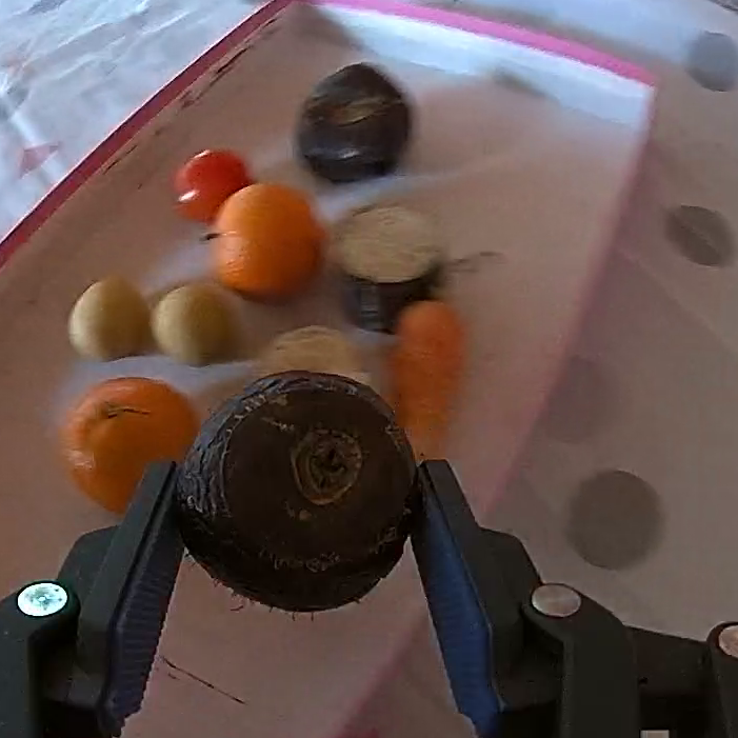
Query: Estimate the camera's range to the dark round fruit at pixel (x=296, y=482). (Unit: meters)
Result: 0.106
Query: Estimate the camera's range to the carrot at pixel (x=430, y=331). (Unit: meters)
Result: 0.185
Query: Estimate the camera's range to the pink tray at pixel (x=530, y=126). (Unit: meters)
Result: 0.256
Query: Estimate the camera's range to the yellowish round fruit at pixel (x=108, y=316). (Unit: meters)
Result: 0.209
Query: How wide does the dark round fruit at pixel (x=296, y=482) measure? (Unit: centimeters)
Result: 4.1
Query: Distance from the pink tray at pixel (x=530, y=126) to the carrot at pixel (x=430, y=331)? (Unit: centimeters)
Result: 12.5
